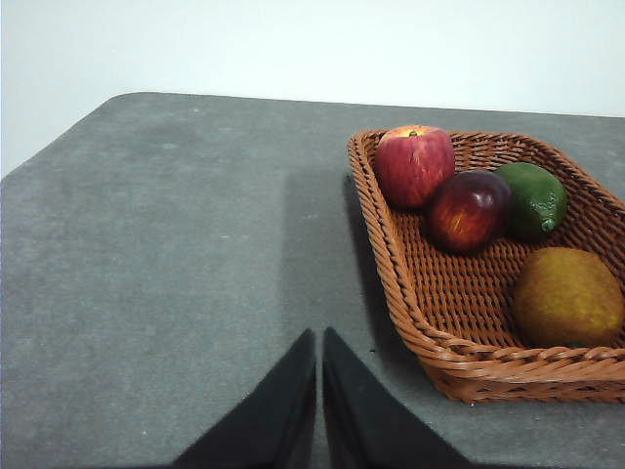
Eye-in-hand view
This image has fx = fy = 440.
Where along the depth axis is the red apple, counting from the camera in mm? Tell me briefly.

Depth: 364 millimeters.

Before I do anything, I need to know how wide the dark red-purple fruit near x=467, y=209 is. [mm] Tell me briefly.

Around 68 millimeters across.

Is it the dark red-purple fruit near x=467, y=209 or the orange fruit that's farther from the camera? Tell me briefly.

I'd go with the dark red-purple fruit.

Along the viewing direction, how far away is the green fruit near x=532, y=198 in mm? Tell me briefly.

Roughly 345 millimeters from the viewpoint.

